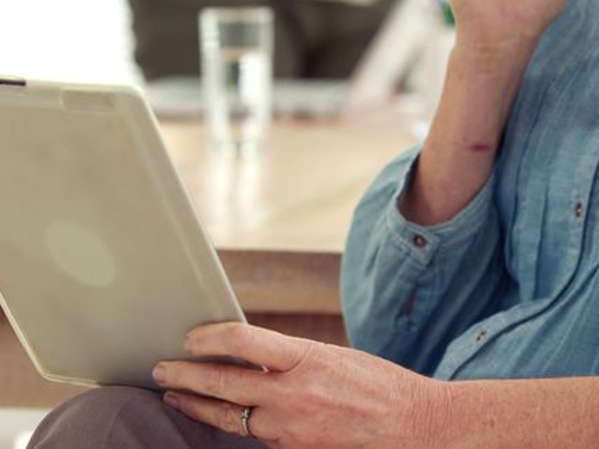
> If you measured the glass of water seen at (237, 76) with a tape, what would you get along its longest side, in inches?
5.8 in.
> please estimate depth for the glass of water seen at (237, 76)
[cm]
203.1 cm.
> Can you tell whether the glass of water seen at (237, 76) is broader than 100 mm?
No.
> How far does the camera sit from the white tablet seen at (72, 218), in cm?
121.4 cm.
